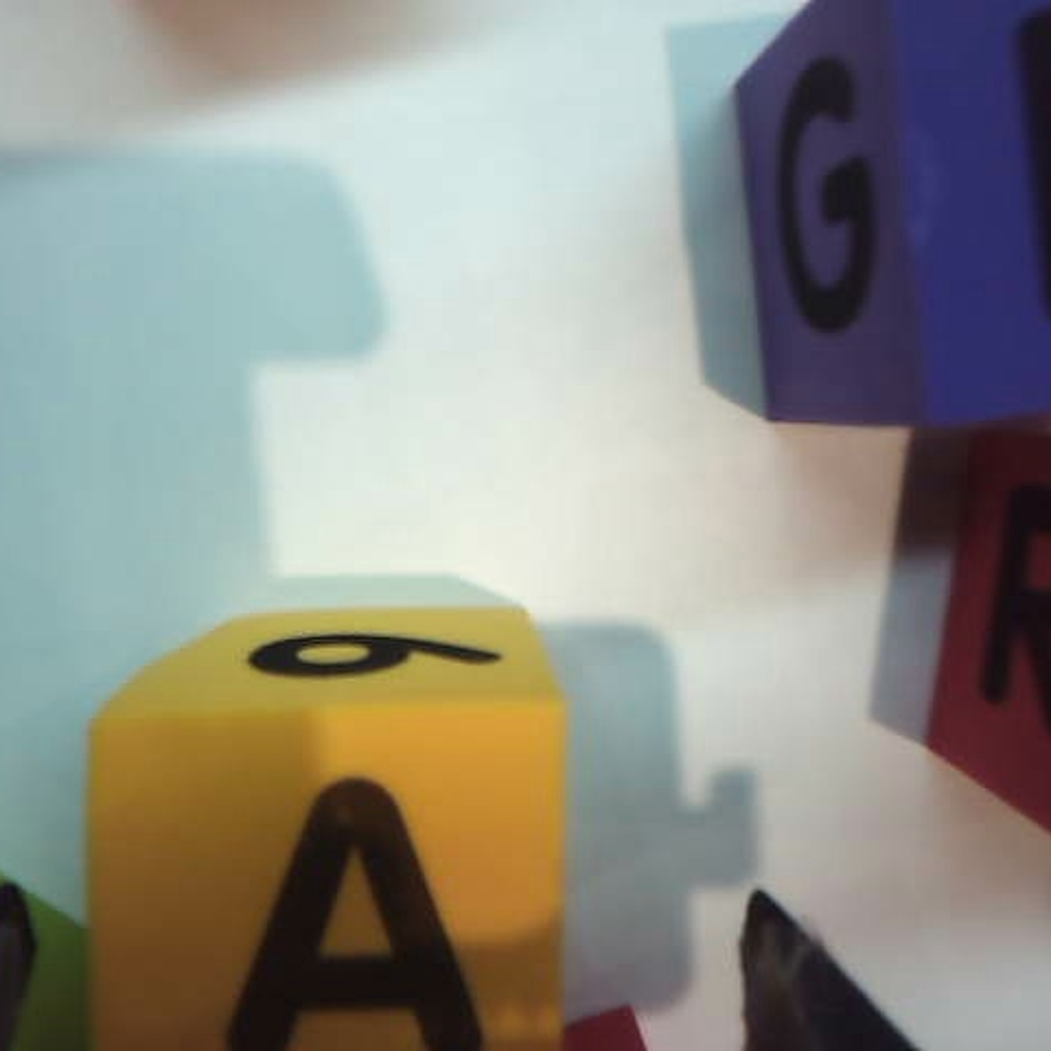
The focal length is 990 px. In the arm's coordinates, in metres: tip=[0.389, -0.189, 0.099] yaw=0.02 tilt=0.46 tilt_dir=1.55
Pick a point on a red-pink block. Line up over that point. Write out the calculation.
Red-pink block: pixel (1045, 712)
Where the gripper would land: (388, 886)
Offset right in the picture ~ 0.083 m
Offset up in the picture ~ 0.014 m
Picture right, in the arm's axes = (cos(yaw), sin(yaw)) = (cos(0.02), sin(0.02)) = (1.000, 0.020)
Picture up, in the arm's axes = (-sin(yaw), cos(yaw)) = (-0.020, 1.000)
Move = offset right * picture right + offset up * picture up = 0.083 * (1.000, 0.020) + 0.014 * (-0.020, 1.000) = (0.083, 0.016) m
New position = tip + move = (0.389, -0.189) + (0.083, 0.016) = (0.472, -0.173) m
Length of the move = sqrt(0.083**2 + 0.016**2) = 0.085 m
Already lined up (within 0.02 m)? 0.085 >= 0.02, so no
